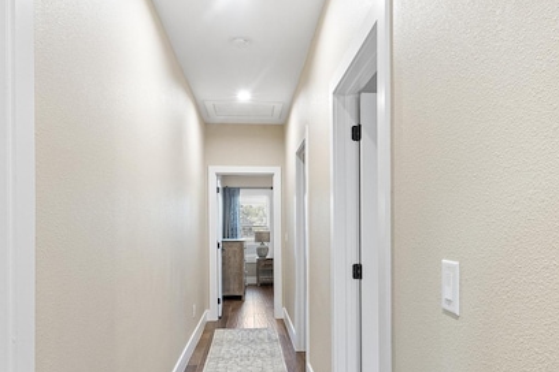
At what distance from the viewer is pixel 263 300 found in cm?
734

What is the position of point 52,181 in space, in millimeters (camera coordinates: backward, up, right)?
(-1351, 10, -694)

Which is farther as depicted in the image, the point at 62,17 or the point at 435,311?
the point at 62,17

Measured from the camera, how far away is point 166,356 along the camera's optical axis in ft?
9.83

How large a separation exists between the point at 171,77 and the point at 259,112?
1.99 m

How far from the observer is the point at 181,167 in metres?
3.86

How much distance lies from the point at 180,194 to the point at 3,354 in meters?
2.68

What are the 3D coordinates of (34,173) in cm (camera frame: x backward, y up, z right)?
(-123, 3, -68)

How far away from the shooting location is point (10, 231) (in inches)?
43.5

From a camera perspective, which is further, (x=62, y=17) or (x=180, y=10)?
(x=180, y=10)

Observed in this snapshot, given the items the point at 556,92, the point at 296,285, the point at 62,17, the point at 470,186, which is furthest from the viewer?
the point at 296,285

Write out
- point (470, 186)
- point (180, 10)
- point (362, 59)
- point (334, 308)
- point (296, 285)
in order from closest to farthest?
point (470, 186) < point (362, 59) < point (334, 308) < point (180, 10) < point (296, 285)

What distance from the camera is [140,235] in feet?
7.76

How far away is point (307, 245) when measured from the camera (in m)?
3.47

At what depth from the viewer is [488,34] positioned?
0.88 metres

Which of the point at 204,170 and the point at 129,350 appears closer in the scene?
the point at 129,350

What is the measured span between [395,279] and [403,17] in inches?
32.4

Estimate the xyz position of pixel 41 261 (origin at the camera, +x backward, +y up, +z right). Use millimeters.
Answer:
(-1256, -224, -687)

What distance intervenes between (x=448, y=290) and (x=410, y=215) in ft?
1.00

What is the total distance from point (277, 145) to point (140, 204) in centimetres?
368

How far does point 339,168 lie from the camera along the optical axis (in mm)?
2407

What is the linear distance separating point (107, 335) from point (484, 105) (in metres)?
1.66

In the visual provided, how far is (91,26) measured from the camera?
5.73 ft
